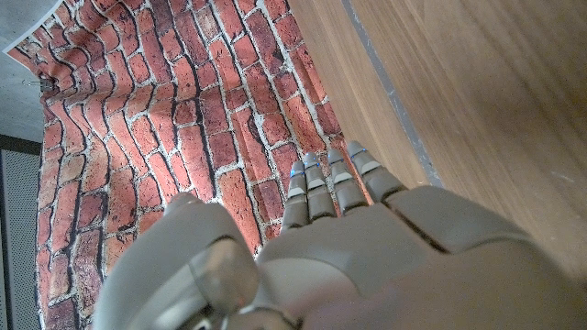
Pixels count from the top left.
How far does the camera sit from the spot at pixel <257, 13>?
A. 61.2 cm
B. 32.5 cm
A
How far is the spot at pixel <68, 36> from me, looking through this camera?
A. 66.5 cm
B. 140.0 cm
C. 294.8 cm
A
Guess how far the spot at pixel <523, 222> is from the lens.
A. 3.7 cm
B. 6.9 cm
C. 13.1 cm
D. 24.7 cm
C
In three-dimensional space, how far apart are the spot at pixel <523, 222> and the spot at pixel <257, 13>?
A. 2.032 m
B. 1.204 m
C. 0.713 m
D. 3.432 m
C
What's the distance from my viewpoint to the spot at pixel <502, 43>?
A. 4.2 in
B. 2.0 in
A
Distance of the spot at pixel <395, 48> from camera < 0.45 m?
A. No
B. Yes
B
